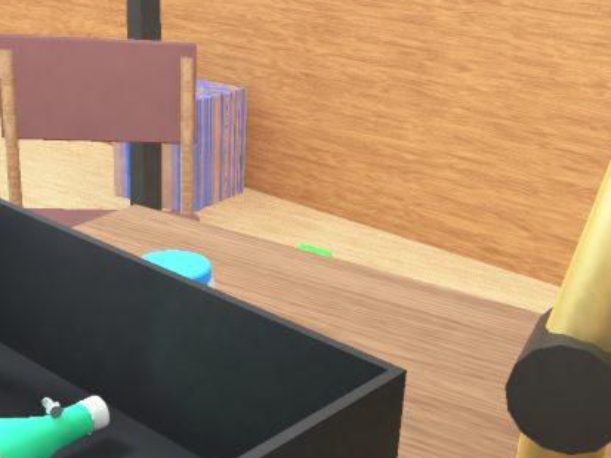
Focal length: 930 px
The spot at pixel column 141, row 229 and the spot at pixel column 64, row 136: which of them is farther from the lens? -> spot at pixel column 64, row 136
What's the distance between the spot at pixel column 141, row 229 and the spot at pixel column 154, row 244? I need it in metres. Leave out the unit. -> 0.06
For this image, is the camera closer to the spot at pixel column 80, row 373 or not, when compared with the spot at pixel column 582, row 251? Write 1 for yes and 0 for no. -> 0
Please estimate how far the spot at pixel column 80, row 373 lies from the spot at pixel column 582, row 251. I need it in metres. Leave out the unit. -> 0.52
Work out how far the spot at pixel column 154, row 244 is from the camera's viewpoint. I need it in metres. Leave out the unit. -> 1.34
